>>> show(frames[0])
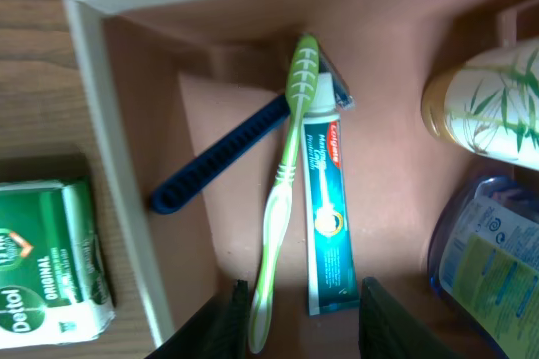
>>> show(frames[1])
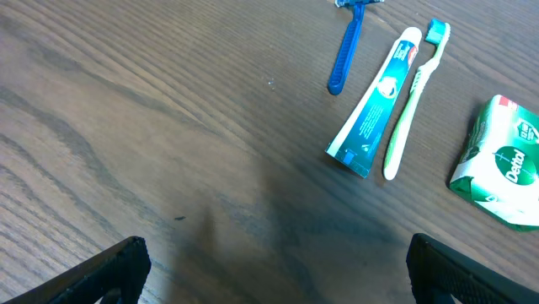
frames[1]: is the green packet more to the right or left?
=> right
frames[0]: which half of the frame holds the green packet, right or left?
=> left
